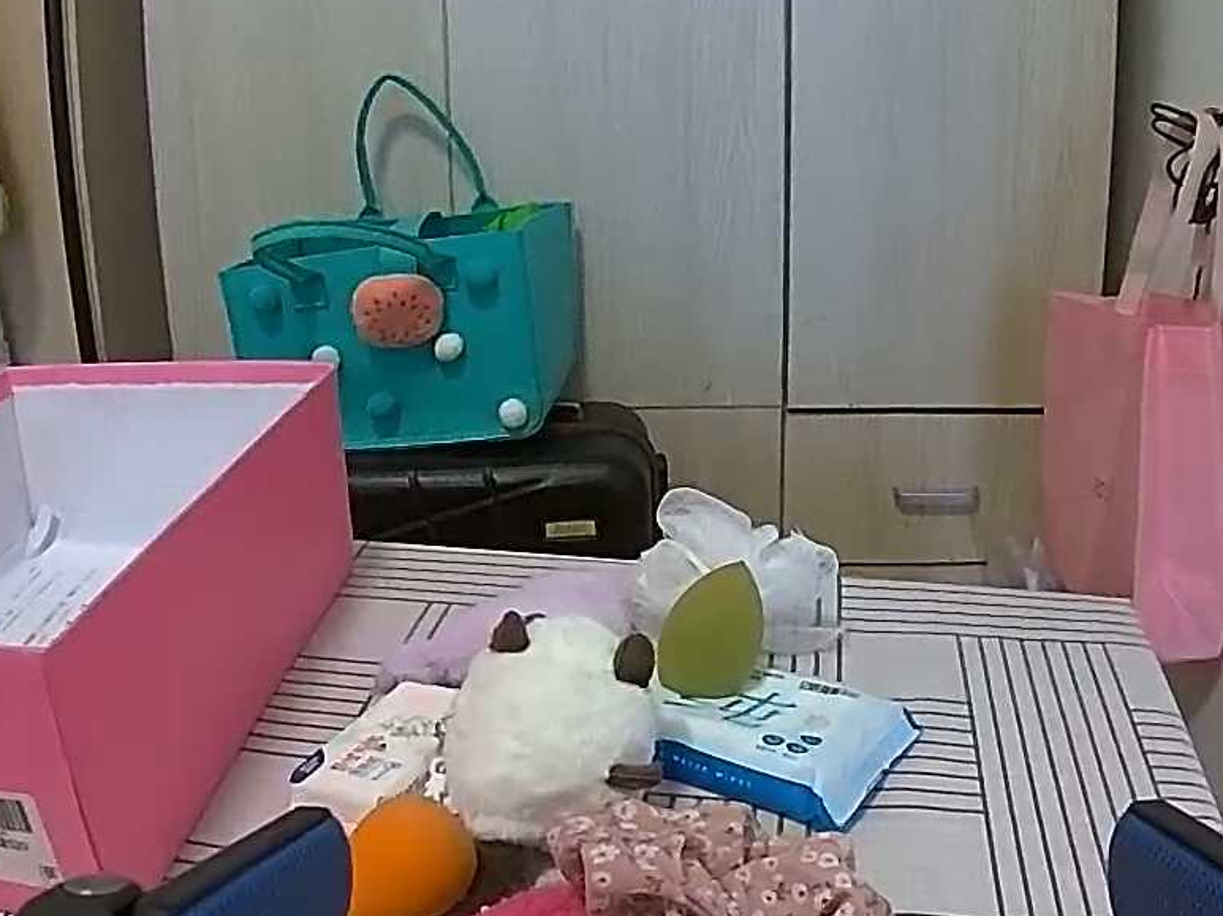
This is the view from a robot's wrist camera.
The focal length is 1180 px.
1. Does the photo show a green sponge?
Yes.
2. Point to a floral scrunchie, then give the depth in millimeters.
(752, 910), 313mm
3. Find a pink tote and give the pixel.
(1149, 451)
